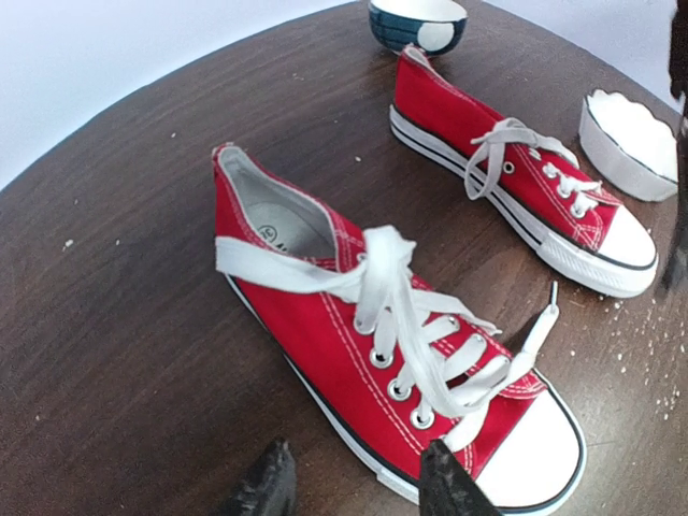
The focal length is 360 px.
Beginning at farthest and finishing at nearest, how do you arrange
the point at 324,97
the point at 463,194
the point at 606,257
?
the point at 324,97 → the point at 463,194 → the point at 606,257

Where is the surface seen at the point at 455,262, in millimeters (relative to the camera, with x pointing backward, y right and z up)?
(-233, 67, 4)

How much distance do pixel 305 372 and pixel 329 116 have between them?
235mm

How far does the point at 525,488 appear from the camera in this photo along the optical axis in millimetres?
125

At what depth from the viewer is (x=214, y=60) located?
0.373 m

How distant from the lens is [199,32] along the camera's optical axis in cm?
37.7

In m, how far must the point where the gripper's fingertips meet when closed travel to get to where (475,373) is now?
0.077

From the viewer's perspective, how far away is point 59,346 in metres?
0.193

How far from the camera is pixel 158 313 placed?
21.0 cm

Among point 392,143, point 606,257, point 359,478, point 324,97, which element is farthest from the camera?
point 324,97

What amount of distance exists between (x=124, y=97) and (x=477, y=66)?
43.0 centimetres

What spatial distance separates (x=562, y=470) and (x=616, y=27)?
0.656 metres

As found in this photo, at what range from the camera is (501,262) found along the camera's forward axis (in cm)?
23.4

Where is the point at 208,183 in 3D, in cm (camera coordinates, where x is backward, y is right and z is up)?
(-26.6, -11.5, 6.7)

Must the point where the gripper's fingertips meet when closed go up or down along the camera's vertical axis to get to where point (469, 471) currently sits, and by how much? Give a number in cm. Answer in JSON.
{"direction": "down", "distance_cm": 3.3}

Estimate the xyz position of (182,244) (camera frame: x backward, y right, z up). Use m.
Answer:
(-0.236, -0.121, 0.017)

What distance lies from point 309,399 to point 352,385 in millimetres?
50

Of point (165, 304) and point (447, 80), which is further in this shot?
point (447, 80)

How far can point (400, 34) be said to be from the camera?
1.072 ft

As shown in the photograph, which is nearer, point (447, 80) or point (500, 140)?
point (500, 140)

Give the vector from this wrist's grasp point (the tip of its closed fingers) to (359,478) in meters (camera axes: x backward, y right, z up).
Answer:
(-0.073, 0.002, -0.056)

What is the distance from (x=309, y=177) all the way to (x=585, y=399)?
249 mm

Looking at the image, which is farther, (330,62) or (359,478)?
(330,62)

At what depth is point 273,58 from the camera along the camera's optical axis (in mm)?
370

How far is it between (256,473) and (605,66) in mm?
684

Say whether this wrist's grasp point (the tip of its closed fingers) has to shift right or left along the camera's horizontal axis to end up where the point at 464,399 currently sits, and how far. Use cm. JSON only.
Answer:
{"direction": "right", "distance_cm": 4.7}

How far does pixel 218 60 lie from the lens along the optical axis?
37.3cm
